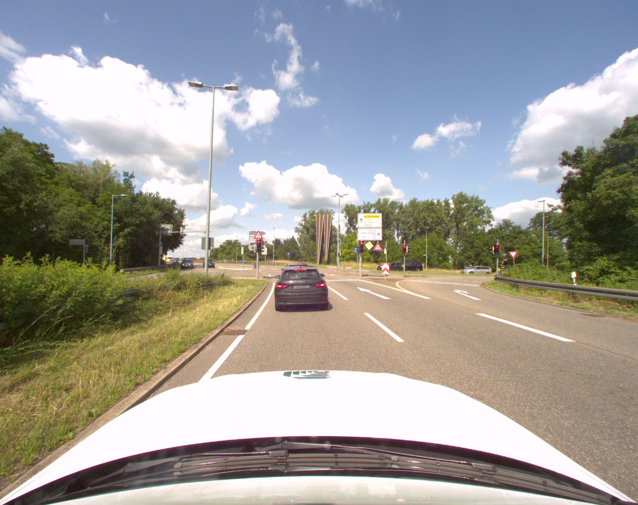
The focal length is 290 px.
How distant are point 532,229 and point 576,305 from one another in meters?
88.9

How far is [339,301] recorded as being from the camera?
10.9m

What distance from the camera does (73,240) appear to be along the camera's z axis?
21.9 m

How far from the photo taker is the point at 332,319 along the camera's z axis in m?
7.51

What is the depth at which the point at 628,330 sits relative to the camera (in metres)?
7.01

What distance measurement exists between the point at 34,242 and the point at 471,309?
32.6m

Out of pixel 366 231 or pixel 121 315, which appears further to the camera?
pixel 366 231

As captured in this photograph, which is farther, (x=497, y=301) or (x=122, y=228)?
(x=122, y=228)

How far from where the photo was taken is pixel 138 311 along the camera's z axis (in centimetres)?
591

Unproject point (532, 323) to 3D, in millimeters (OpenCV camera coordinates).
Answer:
(5255, 1755, 7362)

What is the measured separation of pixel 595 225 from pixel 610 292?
16.7 m

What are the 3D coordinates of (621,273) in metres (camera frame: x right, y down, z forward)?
(16.74, 1.20, 16.93)

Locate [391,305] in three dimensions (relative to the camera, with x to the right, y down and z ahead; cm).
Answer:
(249, 181, 1007)

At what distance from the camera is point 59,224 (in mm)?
23449

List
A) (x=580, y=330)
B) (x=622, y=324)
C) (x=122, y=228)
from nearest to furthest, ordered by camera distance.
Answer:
1. (x=580, y=330)
2. (x=622, y=324)
3. (x=122, y=228)

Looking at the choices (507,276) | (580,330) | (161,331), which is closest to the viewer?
(161,331)

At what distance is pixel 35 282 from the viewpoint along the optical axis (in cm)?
409

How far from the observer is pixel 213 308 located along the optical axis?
820cm

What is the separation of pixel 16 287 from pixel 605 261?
25142mm

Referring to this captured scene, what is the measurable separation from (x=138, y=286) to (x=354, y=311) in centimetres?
593

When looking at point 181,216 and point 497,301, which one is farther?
point 181,216

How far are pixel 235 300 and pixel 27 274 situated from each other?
636cm

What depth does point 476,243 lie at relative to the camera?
81186 mm
